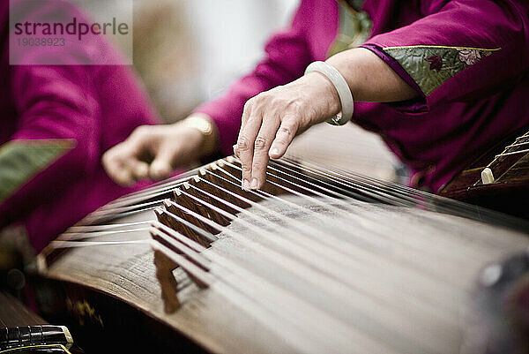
Query: need distance the spot at pixel <504, 289> to the white jade bangle at <339, 87>
Result: 37.0cm
Query: I'm trying to tell which is farther from the camera, the spot at pixel <13, 151> or the spot at pixel <488, 85>.
Result: the spot at pixel <13, 151>
Query: which is deeper the white jade bangle at <339, 87> or the spot at pixel <504, 289>
Result: the white jade bangle at <339, 87>
Query: So how far away from us is the spot at pixel <208, 215> in this picture?
Result: 88.6cm
